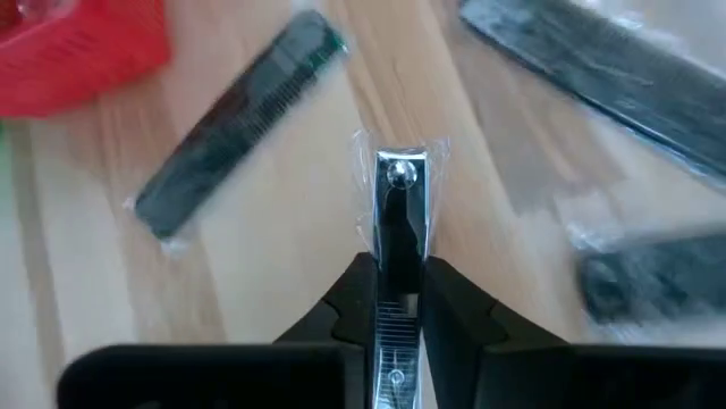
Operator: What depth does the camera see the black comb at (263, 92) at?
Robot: From the viewpoint of this photo, the black comb at (263, 92) is 16.9 cm away.
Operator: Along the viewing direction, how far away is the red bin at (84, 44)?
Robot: From the viewpoint of this photo, the red bin at (84, 44) is 15.3 cm away.
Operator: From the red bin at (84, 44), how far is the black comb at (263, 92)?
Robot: The actual distance between the red bin at (84, 44) and the black comb at (263, 92) is close to 7.5 cm.
